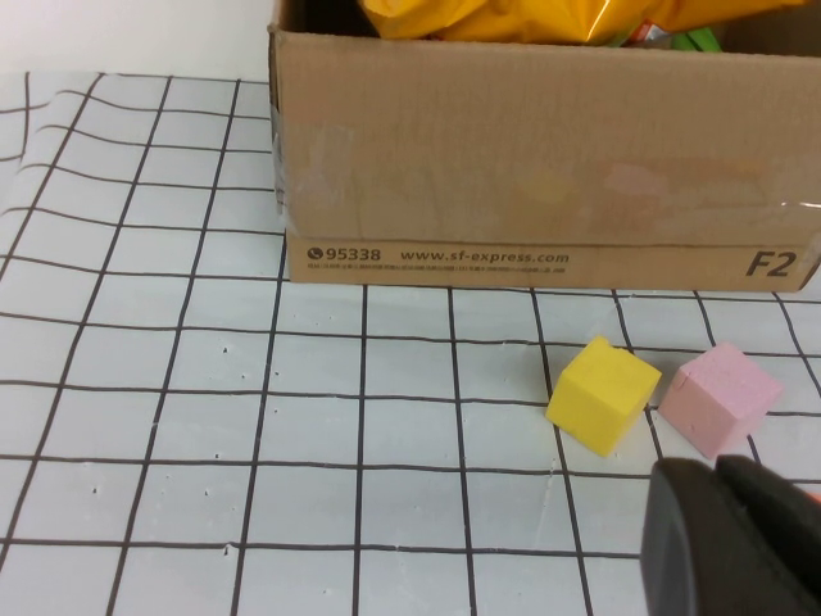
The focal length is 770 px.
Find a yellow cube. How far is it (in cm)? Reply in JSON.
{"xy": [606, 388], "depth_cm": 36.7}
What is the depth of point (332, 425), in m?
0.385
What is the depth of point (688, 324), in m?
0.454
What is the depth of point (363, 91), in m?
0.350
